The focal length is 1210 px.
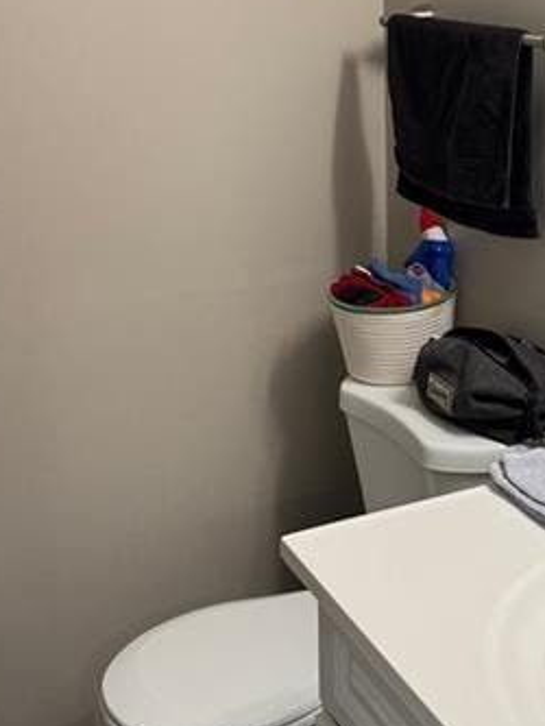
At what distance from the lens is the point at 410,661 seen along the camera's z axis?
1.18 metres

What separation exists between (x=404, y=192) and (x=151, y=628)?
0.86m

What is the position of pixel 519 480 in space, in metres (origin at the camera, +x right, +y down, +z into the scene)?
(0.30, 0.14, 1.47)

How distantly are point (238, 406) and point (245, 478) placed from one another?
0.14 meters

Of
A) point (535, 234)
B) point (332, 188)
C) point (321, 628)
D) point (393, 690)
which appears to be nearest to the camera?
point (393, 690)

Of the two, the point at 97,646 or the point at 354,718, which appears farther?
the point at 97,646

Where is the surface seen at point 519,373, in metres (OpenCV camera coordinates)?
(0.35, 0.01, 1.71)

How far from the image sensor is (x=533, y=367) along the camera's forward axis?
1.71 metres

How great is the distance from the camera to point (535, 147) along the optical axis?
1699 mm

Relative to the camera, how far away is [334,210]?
2132 mm

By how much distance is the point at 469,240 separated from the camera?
193 centimetres

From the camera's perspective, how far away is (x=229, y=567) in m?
2.29

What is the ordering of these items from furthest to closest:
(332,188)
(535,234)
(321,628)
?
(332,188) → (535,234) → (321,628)

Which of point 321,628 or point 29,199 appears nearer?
point 321,628

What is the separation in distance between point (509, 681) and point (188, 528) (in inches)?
44.4

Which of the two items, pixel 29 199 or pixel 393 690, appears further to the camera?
pixel 29 199

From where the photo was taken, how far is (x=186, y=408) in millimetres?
2140

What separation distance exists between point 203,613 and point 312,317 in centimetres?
55

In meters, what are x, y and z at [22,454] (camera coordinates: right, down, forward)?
(-0.41, 0.15, 2.04)

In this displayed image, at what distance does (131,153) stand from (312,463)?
69 centimetres

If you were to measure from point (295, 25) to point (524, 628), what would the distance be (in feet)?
3.78

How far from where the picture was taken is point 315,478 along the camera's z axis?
2.30 m

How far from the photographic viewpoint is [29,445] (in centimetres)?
204
